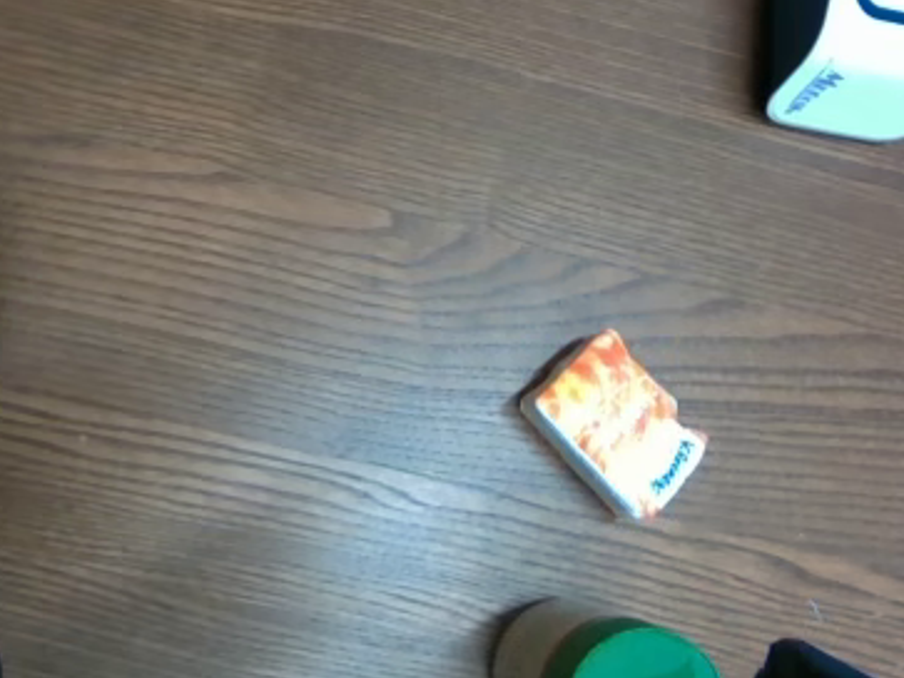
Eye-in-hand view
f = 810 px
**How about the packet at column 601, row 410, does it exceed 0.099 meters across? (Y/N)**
N

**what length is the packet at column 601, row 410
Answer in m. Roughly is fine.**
0.08 meters

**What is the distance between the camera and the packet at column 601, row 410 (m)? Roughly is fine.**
0.36 meters

